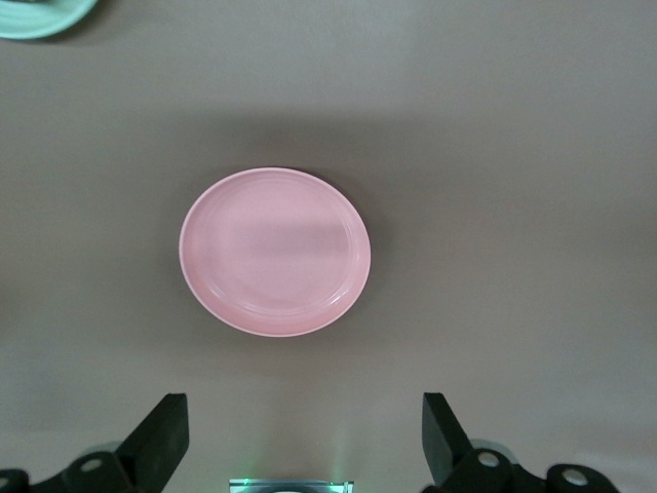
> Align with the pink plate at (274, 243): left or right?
left
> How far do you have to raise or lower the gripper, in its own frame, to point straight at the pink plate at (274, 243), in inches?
1.8 up
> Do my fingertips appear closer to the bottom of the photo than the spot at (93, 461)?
no
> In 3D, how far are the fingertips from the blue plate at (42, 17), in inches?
15.1
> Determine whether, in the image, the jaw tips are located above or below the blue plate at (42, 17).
below
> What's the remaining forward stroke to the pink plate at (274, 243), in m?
0.279
